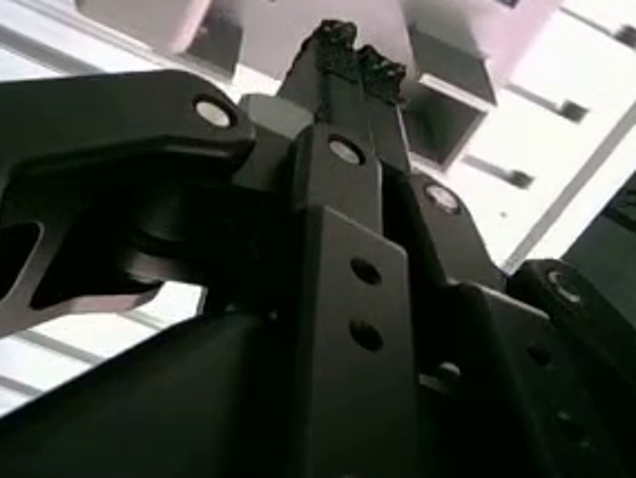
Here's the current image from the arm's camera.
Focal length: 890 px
- What is the depth value of the spot at (362, 108)?
- ~5.9 inches
- Which is more close to camera, the spot at (521, 177) or the spot at (447, 217)?
- the spot at (447, 217)
- What's the distance from my viewpoint to the spot at (83, 465)?
- ~2.6 inches
